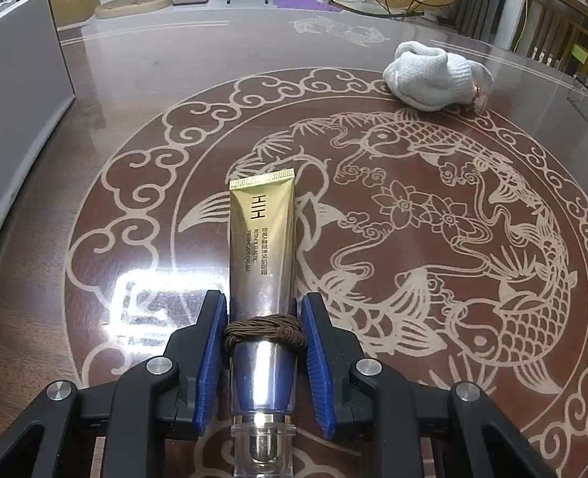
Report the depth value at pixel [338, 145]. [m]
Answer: It's roughly 0.202 metres from the lens.
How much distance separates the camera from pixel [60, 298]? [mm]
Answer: Somewhere near 125 millimetres.
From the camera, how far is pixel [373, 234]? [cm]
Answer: Estimated at 16.3 centimetres.
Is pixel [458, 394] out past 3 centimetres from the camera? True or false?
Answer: True
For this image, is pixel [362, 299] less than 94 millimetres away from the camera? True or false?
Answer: False
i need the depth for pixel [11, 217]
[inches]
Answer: It's about 5.8 inches away.
